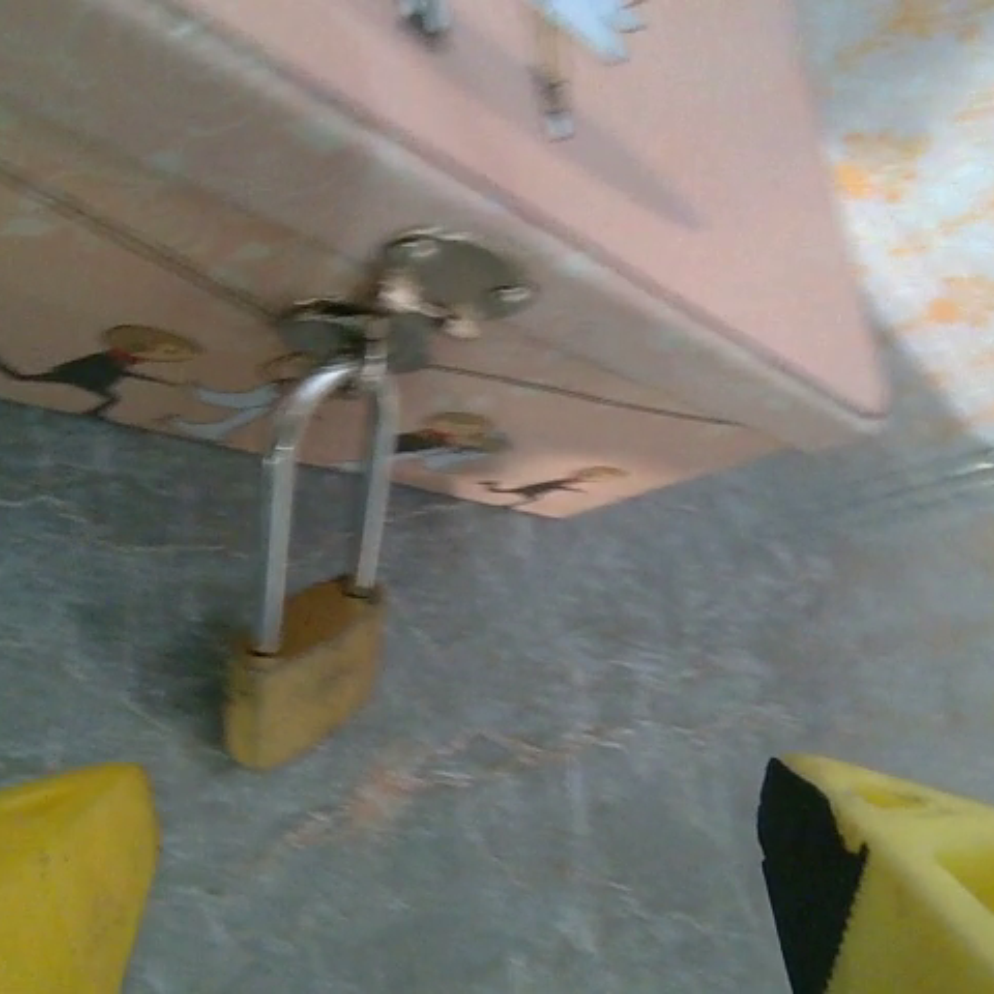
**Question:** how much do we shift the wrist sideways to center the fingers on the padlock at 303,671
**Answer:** left: 2.4 cm

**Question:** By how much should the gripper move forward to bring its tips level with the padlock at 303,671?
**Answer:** 3.7 cm

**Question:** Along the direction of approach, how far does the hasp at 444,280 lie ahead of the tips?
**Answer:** 3.0 cm

